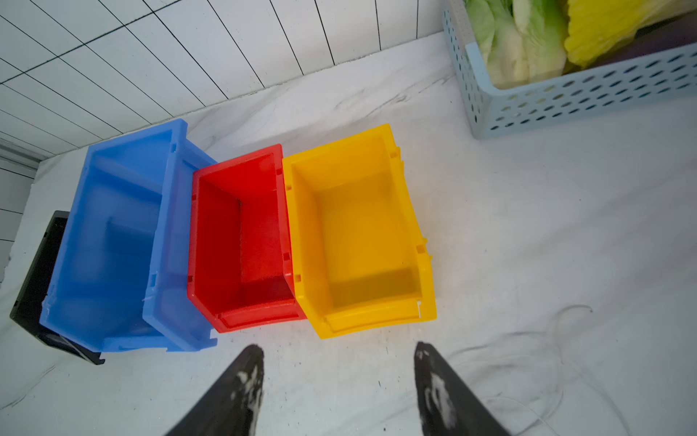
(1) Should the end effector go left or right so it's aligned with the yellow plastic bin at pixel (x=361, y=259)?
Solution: The yellow plastic bin at pixel (x=361, y=259)? right.
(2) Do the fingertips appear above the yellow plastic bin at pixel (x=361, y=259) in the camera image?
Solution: No.
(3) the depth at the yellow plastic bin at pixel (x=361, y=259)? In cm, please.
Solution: 29.5 cm, roughly.
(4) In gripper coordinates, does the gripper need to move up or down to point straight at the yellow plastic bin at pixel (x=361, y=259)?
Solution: In the tool frame, the vertical direction toward the yellow plastic bin at pixel (x=361, y=259) is down.
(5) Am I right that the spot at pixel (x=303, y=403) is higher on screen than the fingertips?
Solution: No.
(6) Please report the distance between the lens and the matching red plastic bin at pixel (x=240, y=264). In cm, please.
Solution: The depth is 33.4 cm.
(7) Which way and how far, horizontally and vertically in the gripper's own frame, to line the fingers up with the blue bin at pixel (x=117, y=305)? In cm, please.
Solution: To line the gripper up with the blue bin at pixel (x=117, y=305) in its own frame, it should move 29.1 cm left and 14.9 cm down.
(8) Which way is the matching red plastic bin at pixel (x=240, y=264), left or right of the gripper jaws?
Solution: Left.
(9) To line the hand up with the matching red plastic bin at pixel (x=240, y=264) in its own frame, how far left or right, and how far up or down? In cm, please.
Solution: The gripper should go 13.6 cm left and 11.4 cm down.
